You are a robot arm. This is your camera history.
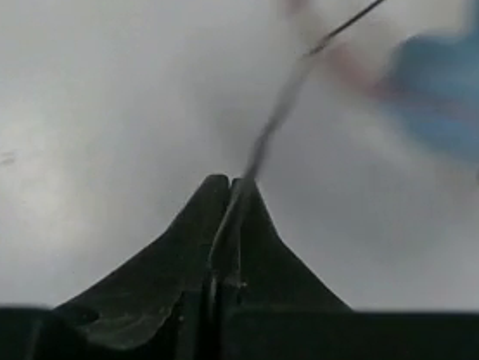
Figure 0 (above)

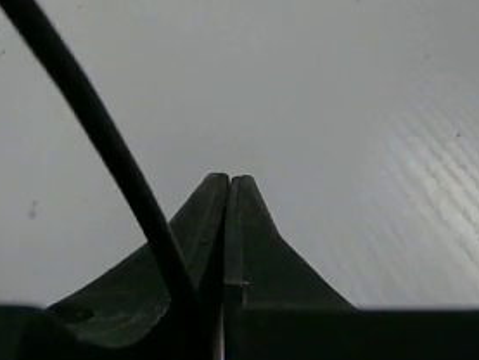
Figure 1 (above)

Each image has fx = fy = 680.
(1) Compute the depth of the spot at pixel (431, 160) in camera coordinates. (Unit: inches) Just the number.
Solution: 9.2
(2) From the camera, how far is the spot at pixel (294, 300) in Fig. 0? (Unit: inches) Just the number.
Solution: 3.2
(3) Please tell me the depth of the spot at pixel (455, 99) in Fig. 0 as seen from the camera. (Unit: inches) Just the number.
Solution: 13.2
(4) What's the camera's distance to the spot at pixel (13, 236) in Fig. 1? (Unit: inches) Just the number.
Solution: 12.9
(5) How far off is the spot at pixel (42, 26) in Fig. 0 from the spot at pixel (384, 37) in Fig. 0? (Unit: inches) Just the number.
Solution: 10.2
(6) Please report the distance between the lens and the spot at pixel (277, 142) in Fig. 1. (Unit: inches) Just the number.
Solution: 10.6
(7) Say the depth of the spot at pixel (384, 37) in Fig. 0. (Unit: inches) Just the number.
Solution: 20.6
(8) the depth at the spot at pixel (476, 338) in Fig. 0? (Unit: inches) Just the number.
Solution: 1.3
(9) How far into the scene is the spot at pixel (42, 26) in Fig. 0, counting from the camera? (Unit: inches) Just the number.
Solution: 18.7
